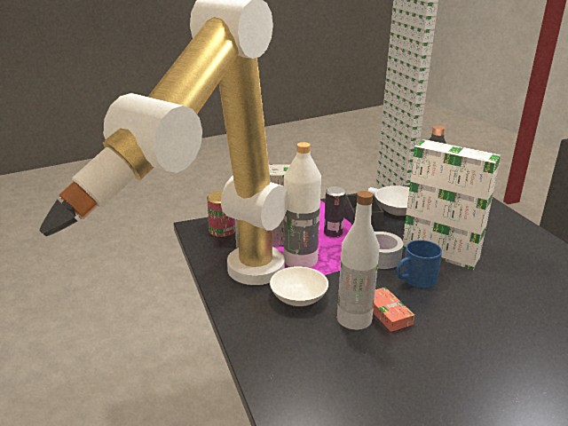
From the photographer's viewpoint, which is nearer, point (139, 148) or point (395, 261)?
point (139, 148)

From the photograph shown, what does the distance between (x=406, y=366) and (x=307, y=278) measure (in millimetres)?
328

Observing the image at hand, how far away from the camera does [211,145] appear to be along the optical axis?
462.9cm

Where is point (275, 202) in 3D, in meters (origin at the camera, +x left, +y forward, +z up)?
(0.019, 1.247, 0.023)

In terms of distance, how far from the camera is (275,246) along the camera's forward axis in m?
1.465

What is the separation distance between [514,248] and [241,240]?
73.5 centimetres

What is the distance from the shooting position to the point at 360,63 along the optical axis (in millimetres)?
5347

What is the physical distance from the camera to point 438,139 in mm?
1385

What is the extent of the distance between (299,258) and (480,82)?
174.85 inches

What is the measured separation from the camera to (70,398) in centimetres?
217.3

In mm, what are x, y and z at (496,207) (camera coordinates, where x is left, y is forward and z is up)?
(-648, 1686, 18)

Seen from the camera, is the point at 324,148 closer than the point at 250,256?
No

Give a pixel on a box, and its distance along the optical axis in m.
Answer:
(451, 200), 1.336 m

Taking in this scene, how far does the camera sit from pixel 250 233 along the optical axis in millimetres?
1275

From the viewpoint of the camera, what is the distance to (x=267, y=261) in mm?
1324

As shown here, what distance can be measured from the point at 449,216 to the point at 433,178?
10.4cm

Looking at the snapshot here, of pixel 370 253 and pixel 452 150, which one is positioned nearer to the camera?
pixel 370 253

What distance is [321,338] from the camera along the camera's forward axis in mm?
1147

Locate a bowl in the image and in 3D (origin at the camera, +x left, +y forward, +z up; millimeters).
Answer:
(393, 199), at (-337, 1697, 42)
